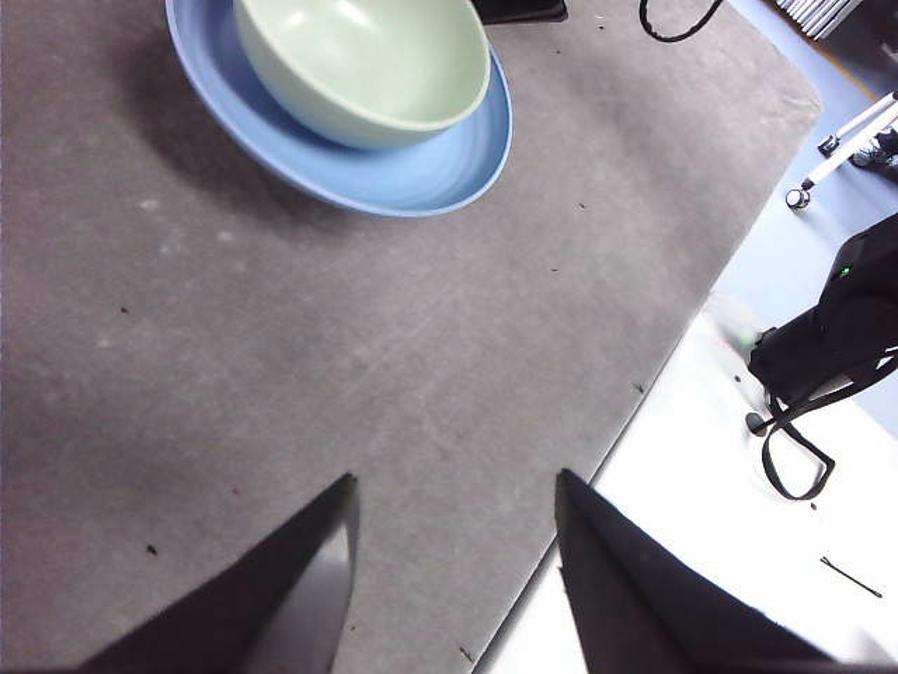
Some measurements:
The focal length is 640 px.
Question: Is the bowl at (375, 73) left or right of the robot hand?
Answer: left

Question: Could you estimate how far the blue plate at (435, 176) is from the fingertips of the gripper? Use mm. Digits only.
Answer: 332

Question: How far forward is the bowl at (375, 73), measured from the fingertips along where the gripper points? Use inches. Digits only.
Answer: 14.4

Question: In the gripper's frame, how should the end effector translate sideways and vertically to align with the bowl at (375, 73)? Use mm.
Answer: left by 58, then up by 87

